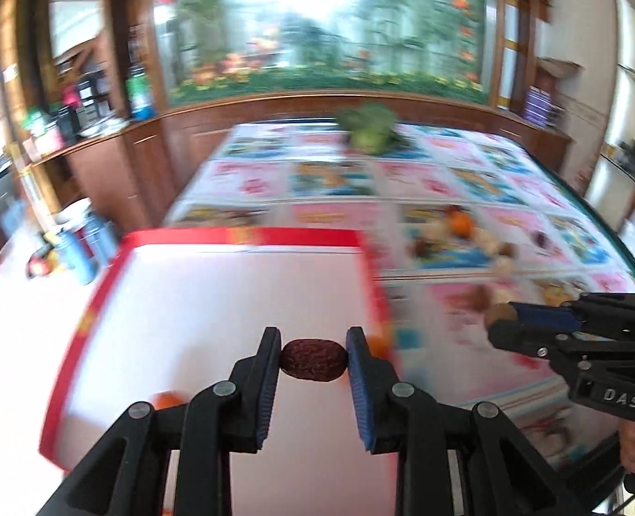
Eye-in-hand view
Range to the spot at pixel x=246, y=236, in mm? 287mm
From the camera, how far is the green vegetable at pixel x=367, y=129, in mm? 482mm
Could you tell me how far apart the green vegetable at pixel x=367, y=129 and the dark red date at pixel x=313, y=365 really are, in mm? 475mm
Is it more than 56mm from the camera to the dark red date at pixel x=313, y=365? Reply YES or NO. YES
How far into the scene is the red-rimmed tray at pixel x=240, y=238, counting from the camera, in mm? 288mm
